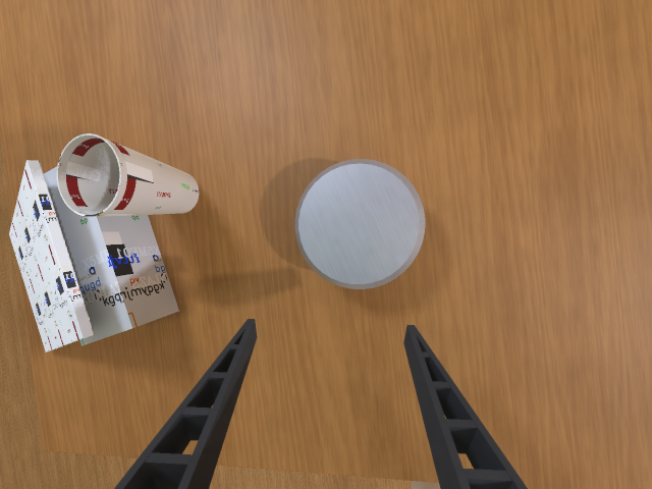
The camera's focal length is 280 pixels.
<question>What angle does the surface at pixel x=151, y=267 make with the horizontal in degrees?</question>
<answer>90 degrees</answer>
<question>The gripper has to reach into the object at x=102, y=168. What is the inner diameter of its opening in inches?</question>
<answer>1.9 in</answer>
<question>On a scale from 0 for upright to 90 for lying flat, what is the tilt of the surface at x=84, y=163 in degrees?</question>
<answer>5 degrees</answer>
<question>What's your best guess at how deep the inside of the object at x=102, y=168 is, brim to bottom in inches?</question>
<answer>3.0 in</answer>
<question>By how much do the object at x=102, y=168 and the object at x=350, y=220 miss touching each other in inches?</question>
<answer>3.9 in</answer>
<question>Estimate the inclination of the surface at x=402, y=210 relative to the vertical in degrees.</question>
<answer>90 degrees</answer>
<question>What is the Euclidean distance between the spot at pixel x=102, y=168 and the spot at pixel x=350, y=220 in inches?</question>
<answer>7.1 in</answer>
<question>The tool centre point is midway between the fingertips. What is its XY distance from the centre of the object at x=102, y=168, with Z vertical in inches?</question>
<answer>6.8 in</answer>
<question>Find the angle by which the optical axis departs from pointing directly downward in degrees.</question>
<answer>13 degrees</answer>
